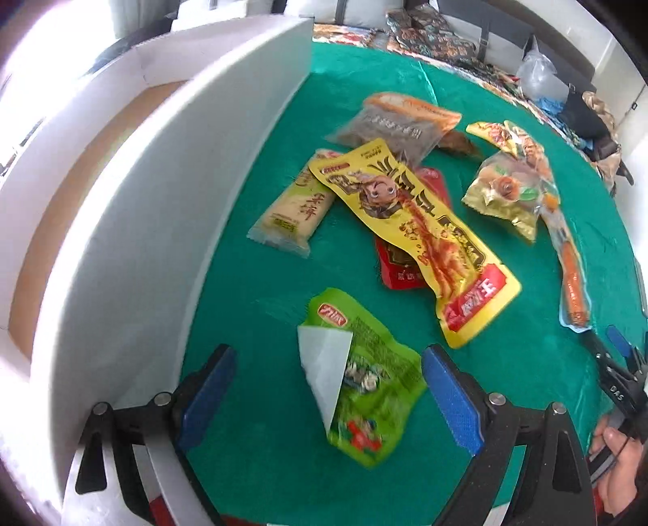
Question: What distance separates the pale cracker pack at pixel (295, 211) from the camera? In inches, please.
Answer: 6.5 in

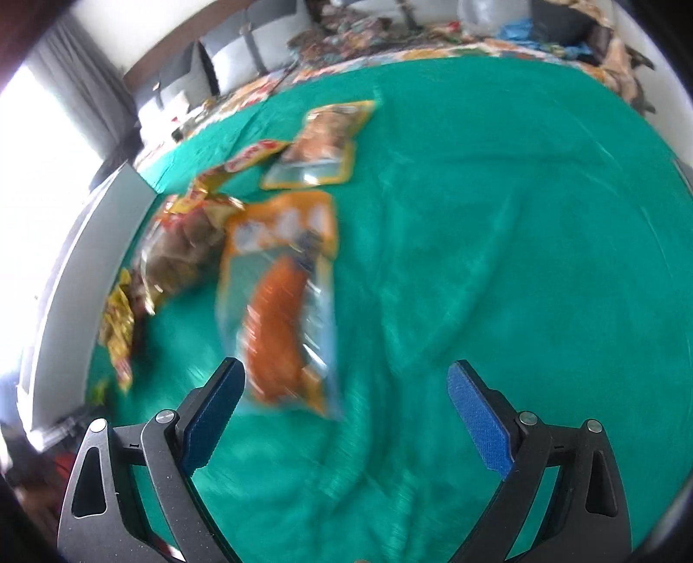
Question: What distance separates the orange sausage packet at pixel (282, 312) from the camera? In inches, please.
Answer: 6.1 in

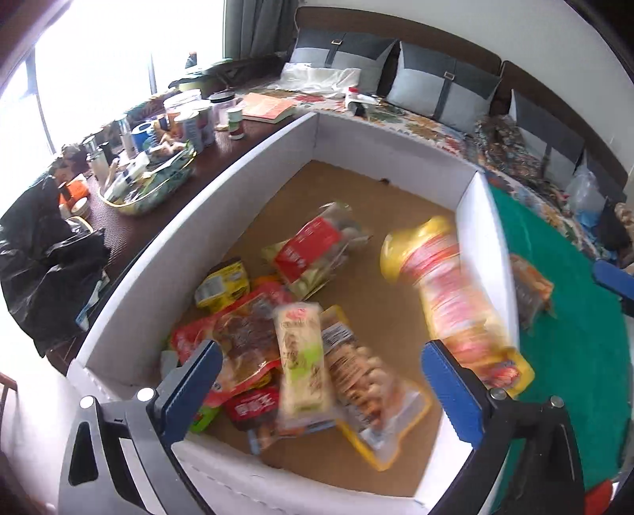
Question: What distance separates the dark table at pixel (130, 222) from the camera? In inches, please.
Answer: 15.5 in

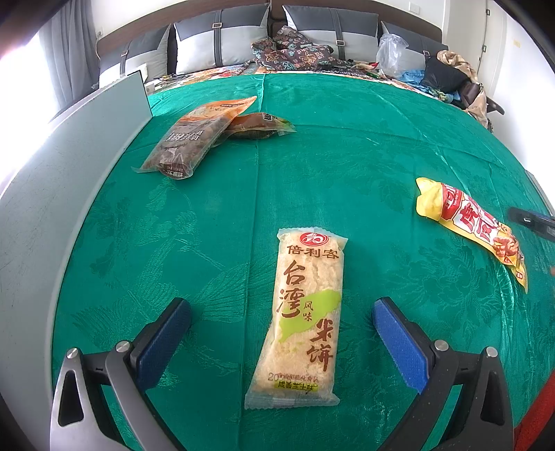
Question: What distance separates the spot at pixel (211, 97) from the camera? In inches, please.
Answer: 12.4 in

